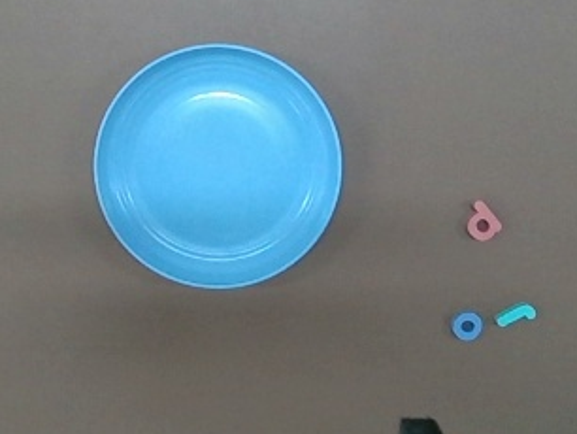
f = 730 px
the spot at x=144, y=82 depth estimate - 569 mm
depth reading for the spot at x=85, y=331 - 629 mm
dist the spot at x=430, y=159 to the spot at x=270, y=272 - 163 mm
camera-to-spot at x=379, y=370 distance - 654 mm
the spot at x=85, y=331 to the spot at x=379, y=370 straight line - 257 mm
